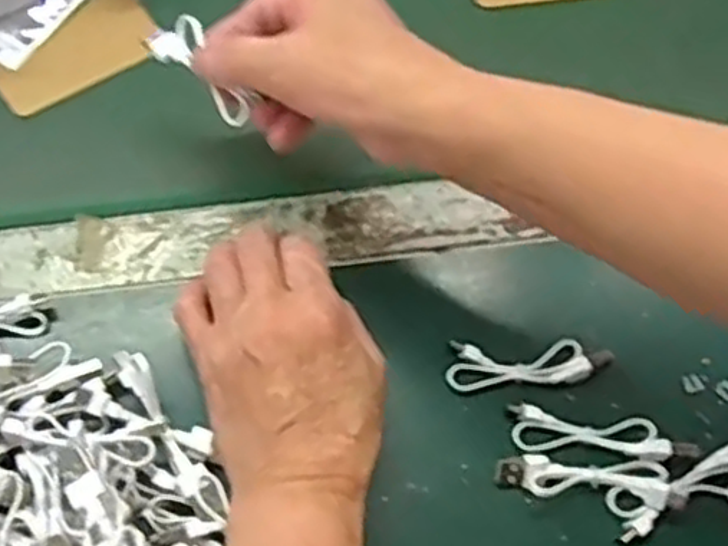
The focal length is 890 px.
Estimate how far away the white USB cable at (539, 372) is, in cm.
41.6
